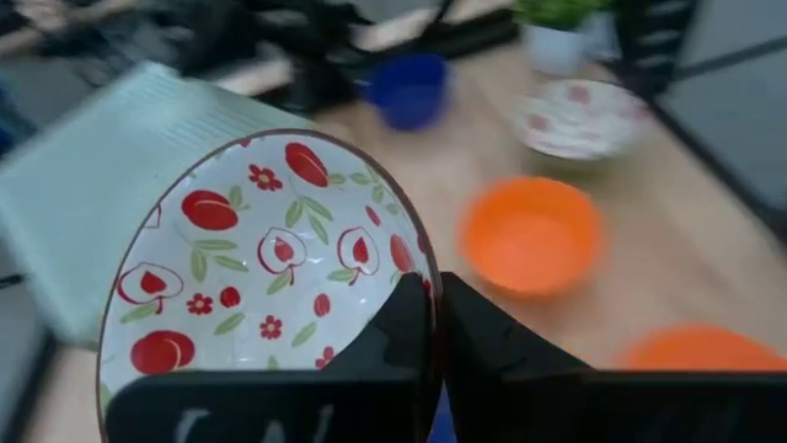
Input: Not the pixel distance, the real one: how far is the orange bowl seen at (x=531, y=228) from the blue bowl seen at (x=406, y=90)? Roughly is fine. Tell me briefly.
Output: Roughly 28 cm.
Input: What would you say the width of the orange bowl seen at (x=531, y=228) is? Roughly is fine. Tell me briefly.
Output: 12 cm, roughly.
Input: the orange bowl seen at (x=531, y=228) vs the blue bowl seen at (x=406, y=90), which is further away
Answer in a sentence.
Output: The blue bowl is further away.
